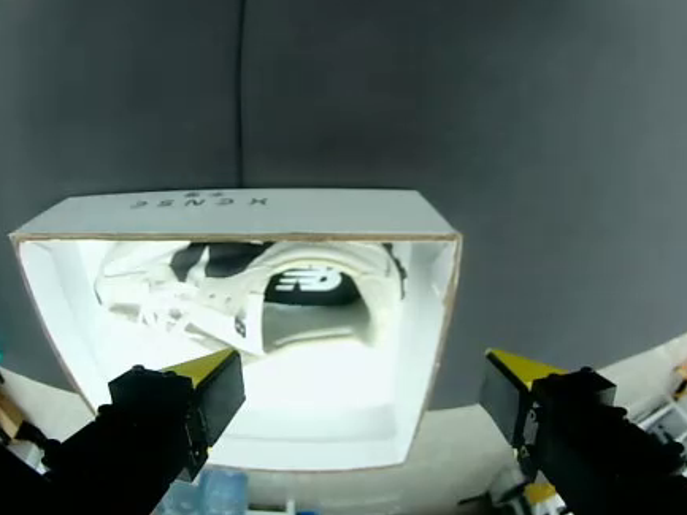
So how far away from us is the point at (x=391, y=474) in this picture?
A: 1351 millimeters
B: 1960 millimeters
=> B
What's farther from the viewpoint: the point at (x=165, y=132) or the point at (x=606, y=243)?
A: the point at (x=165, y=132)
B: the point at (x=606, y=243)
=> B
Q: distance between the point at (x=606, y=243) and the point at (x=391, y=474)?
A: 4378 millimeters
B: 2231 millimeters
=> B
Looking at this photo, is the point at (x=465, y=393) farther from the camera than the point at (x=410, y=228)?
A: Yes
B: No
=> A
Using depth, how far is the point at (x=165, y=132) from the point at (x=564, y=65)?
A: 192 millimeters
B: 95 millimeters
C: 388 millimeters
=> C
Q: distance between the point at (x=410, y=228) and the point at (x=294, y=251)?
A: 279 millimeters
B: 75 millimeters
C: 116 millimeters
D: 180 millimeters
=> B
For this image, determine the depth of the point at (x=294, y=251).
A: 214 millimeters
B: 366 millimeters
=> A
